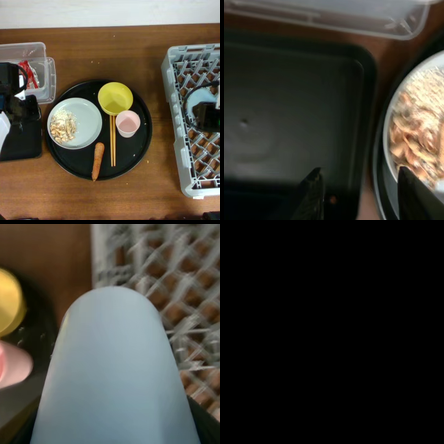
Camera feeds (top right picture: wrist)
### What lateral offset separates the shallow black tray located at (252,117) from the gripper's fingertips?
120mm to the left

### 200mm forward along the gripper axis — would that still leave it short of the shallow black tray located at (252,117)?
no

